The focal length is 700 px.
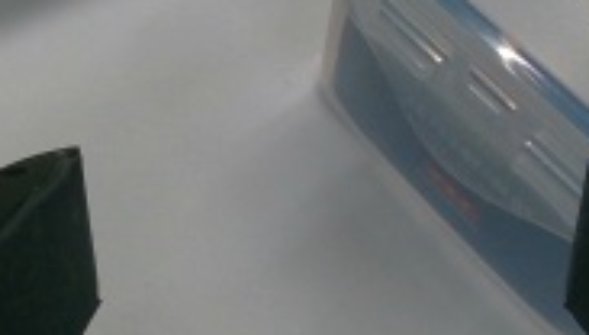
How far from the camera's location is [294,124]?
0.20m

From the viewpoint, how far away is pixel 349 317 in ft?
0.57

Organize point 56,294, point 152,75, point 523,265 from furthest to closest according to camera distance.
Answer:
1. point 152,75
2. point 523,265
3. point 56,294

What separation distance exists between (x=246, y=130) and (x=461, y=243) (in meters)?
0.07

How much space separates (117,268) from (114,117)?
1.86 inches

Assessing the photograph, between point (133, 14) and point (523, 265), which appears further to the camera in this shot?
point (133, 14)

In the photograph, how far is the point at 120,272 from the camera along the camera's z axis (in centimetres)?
17.4

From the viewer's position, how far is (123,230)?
18.0cm

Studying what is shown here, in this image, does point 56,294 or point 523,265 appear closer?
point 56,294

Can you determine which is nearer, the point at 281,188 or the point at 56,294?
the point at 56,294

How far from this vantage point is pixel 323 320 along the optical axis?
0.17m

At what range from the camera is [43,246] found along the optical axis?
8.8 cm

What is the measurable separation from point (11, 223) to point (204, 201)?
0.350 ft

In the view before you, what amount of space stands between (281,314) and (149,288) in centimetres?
3.3

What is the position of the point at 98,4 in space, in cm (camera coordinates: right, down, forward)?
(-6.1, -5.0, 22.1)

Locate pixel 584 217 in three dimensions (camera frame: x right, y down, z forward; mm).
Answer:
(43, 7, 103)

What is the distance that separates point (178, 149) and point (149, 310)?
4.8 cm

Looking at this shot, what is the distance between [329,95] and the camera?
0.697ft

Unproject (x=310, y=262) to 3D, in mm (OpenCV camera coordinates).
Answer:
(4, 25, 181)

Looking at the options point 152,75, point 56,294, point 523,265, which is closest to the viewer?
point 56,294

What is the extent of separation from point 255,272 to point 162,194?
0.03 m

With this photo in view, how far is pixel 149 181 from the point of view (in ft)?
0.62

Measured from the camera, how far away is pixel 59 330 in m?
0.09
